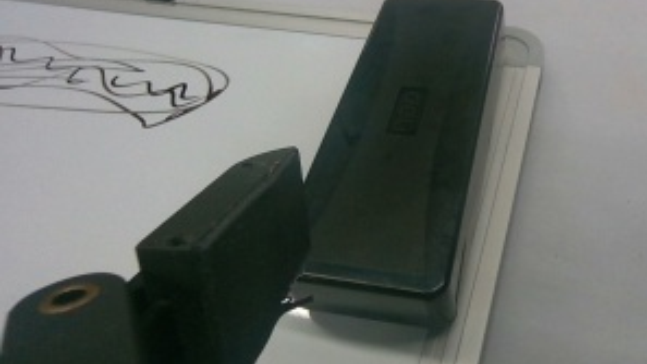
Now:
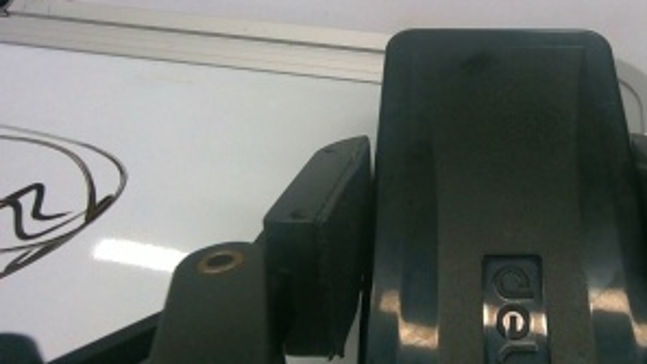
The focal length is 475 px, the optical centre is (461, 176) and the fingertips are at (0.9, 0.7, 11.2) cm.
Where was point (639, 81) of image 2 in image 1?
[528, 37]
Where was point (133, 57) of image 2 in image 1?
[241, 25]
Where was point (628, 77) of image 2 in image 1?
[521, 35]
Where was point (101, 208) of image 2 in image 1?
[214, 95]
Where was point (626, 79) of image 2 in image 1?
[520, 36]
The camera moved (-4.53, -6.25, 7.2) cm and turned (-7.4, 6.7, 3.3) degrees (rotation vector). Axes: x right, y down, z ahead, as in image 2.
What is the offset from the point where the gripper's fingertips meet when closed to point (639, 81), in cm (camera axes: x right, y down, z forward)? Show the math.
In image 1: (528, 37)
Lens distortion: small
With the camera's turn undone = (528, 37) rotated by (7.4, -6.7, -3.3) degrees = (464, -33)
Shift in x = 464 - 639 = -175 px
Pixels from centre = 464 - 461 = 3 px
Depth = (focal length × move right - pixels from centre × move ahead) / shift = (475 × (-4.53) - 3 × 7.2) / (-175) = (-2151.75 - 21.6) / (-175) = -2173.35 / (-175) = 12.4 cm
Right of the camera = (x - centre x) × depth / focal length = (639 - 461) × 12.4 / 475 = 4.6 cm
Down from the camera = (y - centre y) × depth / focal length = (81 - 176) × 12.4 / 475 = -2.5 cm
Offset = (right, down, depth) - fingertips = (4.6, -2.5, 12.4) - (0.9, 0.7, 11.2) = (3.7, -3.2, 1.2) cm
If I closed now, would that point be between the fingertips? no
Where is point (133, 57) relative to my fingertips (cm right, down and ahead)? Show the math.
In image 1: (241, 25)
Lens distortion: small
With the camera's turn undone = (241, 25) rotated by (7.4, -6.7, -3.3) degrees = (144, -43)
Shift in y = -43 - 57 = -100 px
Pixels from centre = -43 - 176 = -219 px
Depth = (focal length × move down - pixels from centre × move ahead) / shift = (475 × (-6.25) - (-219) × 7.2) / (-100) = (-2968.75 - (-1576.8)) / (-100) = -1391.95 / (-100) = 13.9 cm
Right of the camera = (x - centre x) × depth / focal length = (133 - 461) × 13.9 / 475 = -9.6 cm
Down from the camera = (y - centre y) × depth / focal length = (57 - 176) × 13.9 / 475 = -3.5 cm
Offset = (right, down, depth) - fingertips = (-9.6, -3.5, 13.9) - (0.9, 0.7, 11.2) = (-10.5, -4.2, 2.7) cm
If I closed now, would that point be between the fingertips? no
